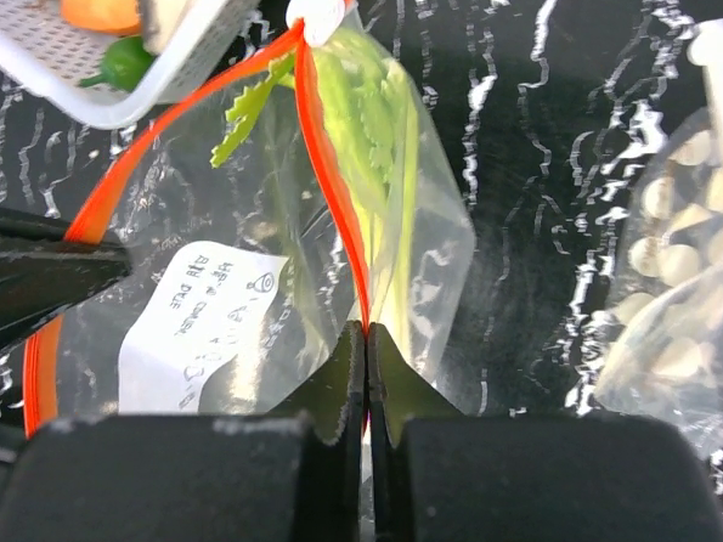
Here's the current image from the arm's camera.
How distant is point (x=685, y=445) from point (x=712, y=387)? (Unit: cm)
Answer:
Roughly 29.7cm
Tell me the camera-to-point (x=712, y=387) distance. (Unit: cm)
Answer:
Roughly 26.5cm
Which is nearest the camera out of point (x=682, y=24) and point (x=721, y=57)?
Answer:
Point (x=721, y=57)
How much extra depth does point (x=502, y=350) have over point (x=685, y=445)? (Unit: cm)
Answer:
Roughly 33.8cm
